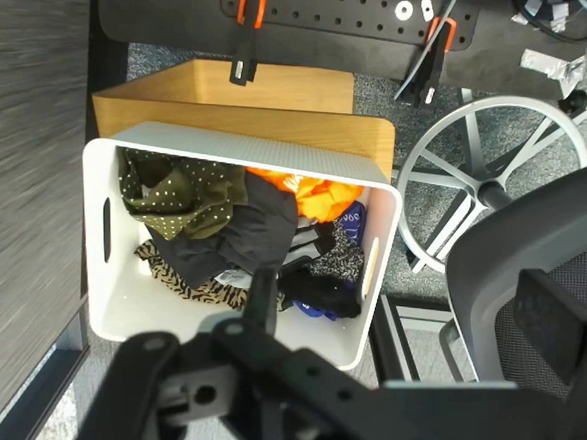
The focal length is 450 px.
Of the two, point 376,350 and the smaller black fuzzy cloth at pixel 324,290, the one nearest the camera is the smaller black fuzzy cloth at pixel 324,290.
Point 526,164 and the smaller black fuzzy cloth at pixel 324,290 are 99.3 centimetres apart.
In camera coordinates, point 70,340 has a depth of 171.4 centimetres.
Point 526,164 has a depth from the camera of 135.7 centimetres.
Measured from the camera, the closer of point 162,178 and point 581,308 is point 581,308.
Point 166,277 appears at a camera distance of 76.2 centimetres.
The estimated depth of point 502,357 from the camera is 51.7 centimetres.
